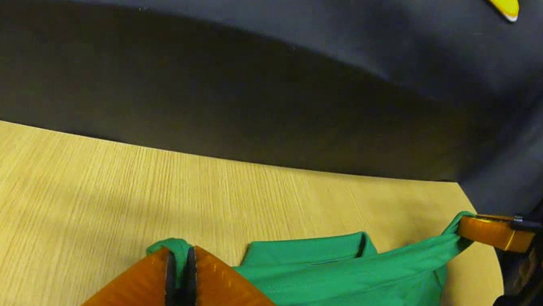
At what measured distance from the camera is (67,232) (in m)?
0.15

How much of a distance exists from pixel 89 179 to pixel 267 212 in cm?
17.7

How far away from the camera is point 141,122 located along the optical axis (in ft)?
0.70

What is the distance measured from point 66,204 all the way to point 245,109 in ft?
0.62

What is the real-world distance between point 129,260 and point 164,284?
0.315 feet

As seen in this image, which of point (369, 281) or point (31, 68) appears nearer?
point (31, 68)

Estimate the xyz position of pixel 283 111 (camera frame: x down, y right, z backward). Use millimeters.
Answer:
(-43, 12, -236)

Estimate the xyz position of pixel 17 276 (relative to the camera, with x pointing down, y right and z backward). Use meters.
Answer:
(0.116, -0.172, -0.098)

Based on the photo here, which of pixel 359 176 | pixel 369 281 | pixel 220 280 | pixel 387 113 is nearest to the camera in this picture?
pixel 220 280

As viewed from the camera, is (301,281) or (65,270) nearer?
(65,270)

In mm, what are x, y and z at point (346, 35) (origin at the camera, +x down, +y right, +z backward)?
(-103, 68, -184)

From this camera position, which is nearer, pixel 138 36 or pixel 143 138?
pixel 138 36

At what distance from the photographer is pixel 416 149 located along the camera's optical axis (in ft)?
1.14

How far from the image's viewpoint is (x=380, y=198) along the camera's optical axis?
13.44 inches

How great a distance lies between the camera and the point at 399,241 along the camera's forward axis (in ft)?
0.95

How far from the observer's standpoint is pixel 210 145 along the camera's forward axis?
0.26m

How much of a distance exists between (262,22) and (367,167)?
0.874 ft

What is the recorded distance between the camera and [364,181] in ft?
1.16

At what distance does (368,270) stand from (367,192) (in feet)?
0.49

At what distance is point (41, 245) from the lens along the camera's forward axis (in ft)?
0.42

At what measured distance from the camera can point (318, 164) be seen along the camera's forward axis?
1.044 ft

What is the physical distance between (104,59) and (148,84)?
0.145 feet

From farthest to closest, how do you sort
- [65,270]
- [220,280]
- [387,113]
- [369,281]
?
[387,113], [369,281], [65,270], [220,280]
